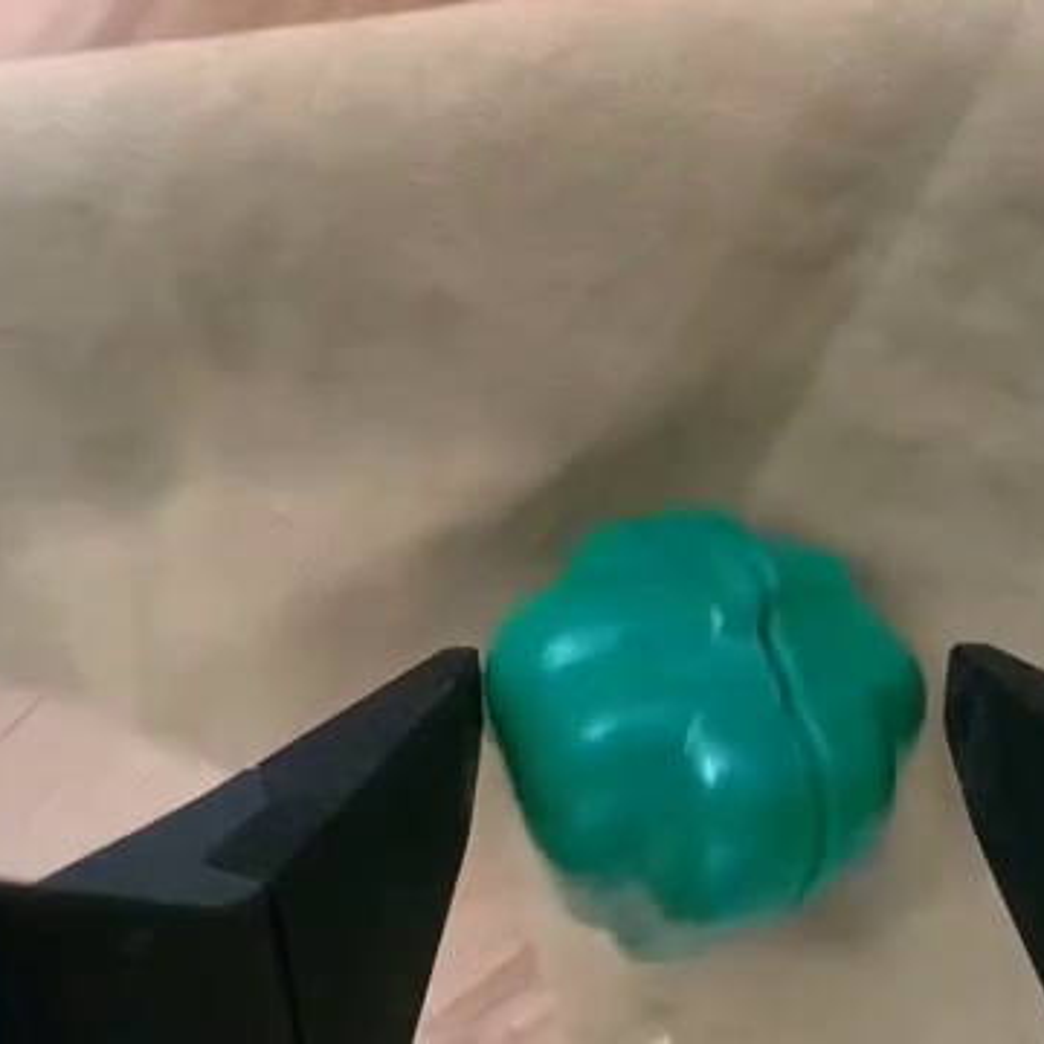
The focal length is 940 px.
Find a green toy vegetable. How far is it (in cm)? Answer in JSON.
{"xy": [703, 723], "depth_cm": 9.1}
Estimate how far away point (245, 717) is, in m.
0.141
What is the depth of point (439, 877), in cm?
9.1
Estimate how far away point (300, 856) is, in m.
0.062
